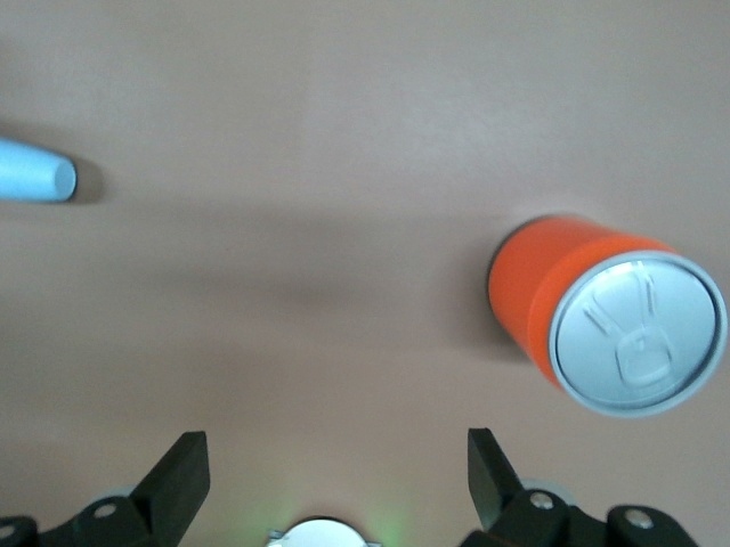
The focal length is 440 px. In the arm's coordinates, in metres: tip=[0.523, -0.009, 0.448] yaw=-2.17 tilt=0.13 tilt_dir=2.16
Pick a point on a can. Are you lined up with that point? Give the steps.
Can: at (603, 320)
Where the gripper would land: (372, 243)
Offset right in the image: about 0.221 m
Offset up in the image: about -0.042 m
Image right, in the arm's axes = (cos(yaw), sin(yaw)) = (cos(-2.17), sin(-2.17)) = (-0.564, -0.826)
Image up, in the arm's axes = (-sin(yaw), cos(yaw)) = (0.826, -0.564)
Move = offset right * image right + offset up * image up = 0.221 * (-0.564, -0.826) + (-0.042) * (0.826, -0.564) = (-0.159, -0.159) m
New position = tip + move = (0.523, -0.009) + (-0.159, -0.159) = (0.364, -0.168) m
Length of the move = sqrt((-0.159)^2 + (-0.159)^2) = 0.225 m
Lined up (within 0.02 m)? 0.225 >= 0.02, so no
